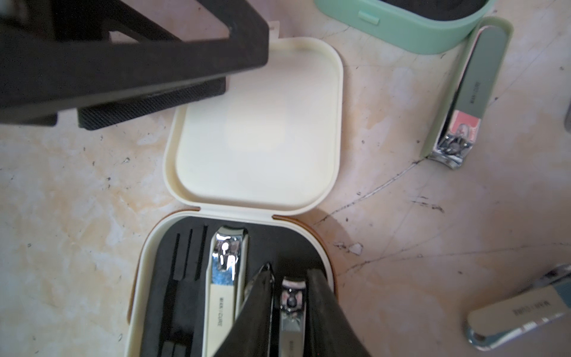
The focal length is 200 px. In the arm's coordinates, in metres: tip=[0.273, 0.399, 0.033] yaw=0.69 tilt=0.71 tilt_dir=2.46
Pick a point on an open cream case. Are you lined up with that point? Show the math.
Open cream case: pixel (147, 250)
Going straight down, the gripper lands at: (285, 290)
Error right in the image ≈ -0.082 m
Error up in the image ≈ 0.014 m
Image right, in the arm's axes = (cos(yaw), sin(yaw)) = (cos(0.69), sin(0.69)) = (0.771, 0.637)
Image up, in the arm's axes = (-sin(yaw), cos(yaw)) = (-0.637, 0.771)
Move = error right × image right + error up × image up = -0.082 × (0.771, 0.637) + 0.014 × (-0.637, 0.771) = (-0.072, -0.041) m
Goal = tip + move = (0.273, 0.399) + (-0.072, -0.041) = (0.201, 0.358) m
Length of the move = √((-0.072)² + (-0.041)²) = 0.083 m
Lined up (within 0.02 m)? 0.083 ≥ 0.02, so no
